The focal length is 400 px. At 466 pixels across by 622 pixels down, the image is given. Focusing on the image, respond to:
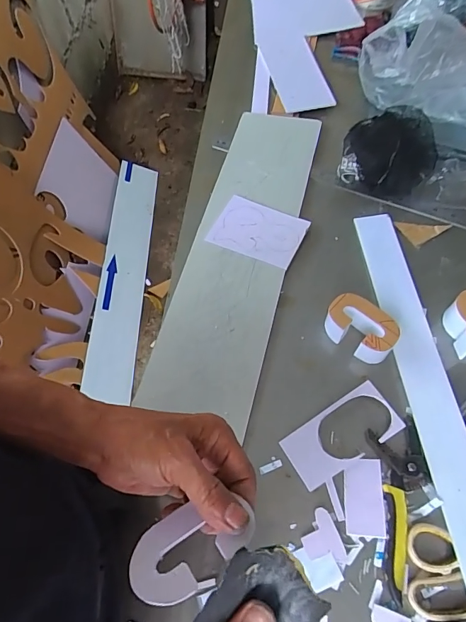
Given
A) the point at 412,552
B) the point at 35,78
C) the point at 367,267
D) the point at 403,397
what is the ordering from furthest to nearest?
the point at 35,78 → the point at 367,267 → the point at 403,397 → the point at 412,552

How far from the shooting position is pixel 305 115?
70.3 centimetres

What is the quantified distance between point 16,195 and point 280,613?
1239mm

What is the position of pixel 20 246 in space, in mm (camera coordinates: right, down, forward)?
(-617, -188, 1168)

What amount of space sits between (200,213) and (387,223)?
0.272m

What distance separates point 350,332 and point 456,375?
0.452 feet

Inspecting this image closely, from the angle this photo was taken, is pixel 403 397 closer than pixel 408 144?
Yes

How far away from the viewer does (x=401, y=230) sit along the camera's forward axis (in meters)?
0.581

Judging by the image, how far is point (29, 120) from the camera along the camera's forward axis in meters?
1.273

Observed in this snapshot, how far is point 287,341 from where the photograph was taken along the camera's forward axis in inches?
20.08

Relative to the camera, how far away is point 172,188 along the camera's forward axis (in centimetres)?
170.2

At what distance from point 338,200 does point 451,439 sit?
1.190ft

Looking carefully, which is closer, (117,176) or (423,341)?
(423,341)

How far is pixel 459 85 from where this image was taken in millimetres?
657

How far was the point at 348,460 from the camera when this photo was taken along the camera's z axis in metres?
0.432

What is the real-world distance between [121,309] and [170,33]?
119.7 cm

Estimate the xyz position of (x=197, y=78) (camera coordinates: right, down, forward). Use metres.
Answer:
(-0.179, -1.162, 2.017)

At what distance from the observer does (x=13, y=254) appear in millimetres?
1138

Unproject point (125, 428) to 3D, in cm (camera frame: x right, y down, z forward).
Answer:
(-7.4, 8.1, 27.9)

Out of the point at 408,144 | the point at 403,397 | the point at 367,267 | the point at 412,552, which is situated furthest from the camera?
the point at 408,144

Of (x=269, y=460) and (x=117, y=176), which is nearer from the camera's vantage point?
(x=269, y=460)

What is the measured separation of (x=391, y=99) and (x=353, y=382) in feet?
1.618

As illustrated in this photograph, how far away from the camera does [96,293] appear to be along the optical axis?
139.5cm
